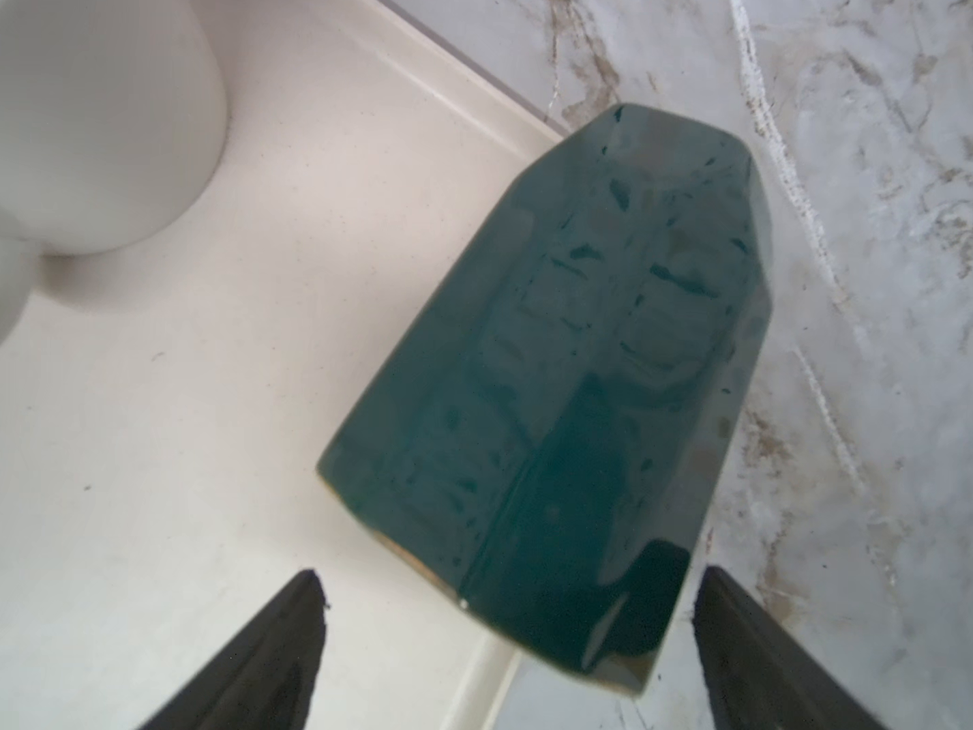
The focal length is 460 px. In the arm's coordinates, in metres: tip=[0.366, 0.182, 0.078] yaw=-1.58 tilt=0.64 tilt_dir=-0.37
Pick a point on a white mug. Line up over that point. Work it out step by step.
White mug: at (46, 88)
Going straight down, the gripper lands at: (467, 519)
Error right in the picture ≈ -0.084 m
Error up in the picture ≈ 0.084 m
Picture right, in the arm's axes = (cos(yaw), sin(yaw)) = (cos(-1.58), sin(-1.58)) = (-0.009, -1.000)
Picture up, in the arm's axes = (-sin(yaw), cos(yaw)) = (1.000, -0.009)
Move = error right × picture right + error up × picture up = -0.084 × (-0.009, -1.000) + 0.084 × (1.000, -0.009) = (0.085, 0.083) m
Target = tip + move = (0.366, 0.182) + (0.085, 0.083) = (0.451, 0.265) m
Length of the move = √(0.085² + 0.083²) = 0.119 m
Lined up already (within 0.02 m)? 0.119 ≥ 0.02, so no
